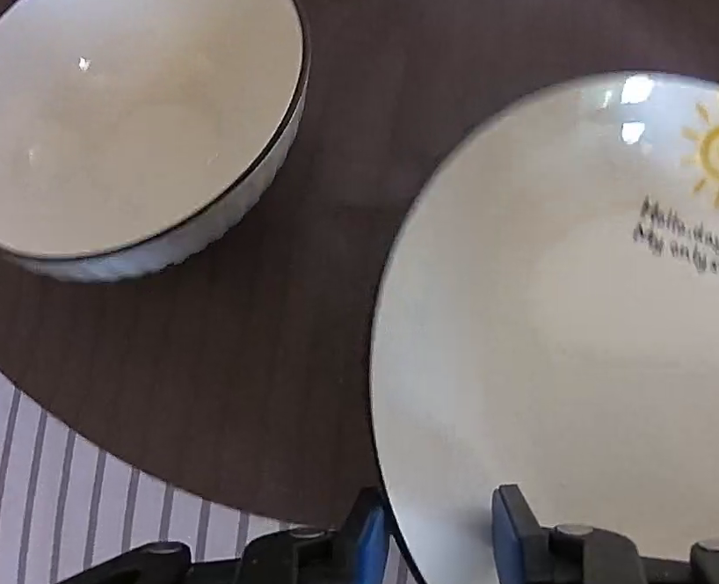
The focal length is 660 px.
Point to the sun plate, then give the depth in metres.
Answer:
[657,353], 0.179 metres

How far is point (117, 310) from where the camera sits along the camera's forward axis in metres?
0.210

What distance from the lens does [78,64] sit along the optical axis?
200 millimetres

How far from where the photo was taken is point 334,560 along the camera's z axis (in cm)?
9.9

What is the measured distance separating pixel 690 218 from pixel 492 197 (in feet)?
0.226

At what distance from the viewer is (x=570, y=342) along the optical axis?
0.179 metres

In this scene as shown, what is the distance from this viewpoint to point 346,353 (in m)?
0.206

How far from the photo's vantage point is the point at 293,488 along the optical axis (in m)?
0.192

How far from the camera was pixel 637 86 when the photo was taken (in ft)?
0.595

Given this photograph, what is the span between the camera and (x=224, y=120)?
195mm

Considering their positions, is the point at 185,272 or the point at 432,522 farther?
the point at 185,272

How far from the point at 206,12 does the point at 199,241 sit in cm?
8.2

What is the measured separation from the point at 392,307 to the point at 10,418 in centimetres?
13.9

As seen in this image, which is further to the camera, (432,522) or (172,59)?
(172,59)

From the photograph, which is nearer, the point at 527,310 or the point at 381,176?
the point at 527,310

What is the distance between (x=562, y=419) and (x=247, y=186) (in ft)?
0.343

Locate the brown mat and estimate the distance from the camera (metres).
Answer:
(358, 98), 0.237 metres

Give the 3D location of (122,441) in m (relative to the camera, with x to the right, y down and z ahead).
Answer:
(-0.076, 0.046, 0.196)

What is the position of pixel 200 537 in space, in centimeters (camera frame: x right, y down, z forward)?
(-5.0, 7.4, 18.7)
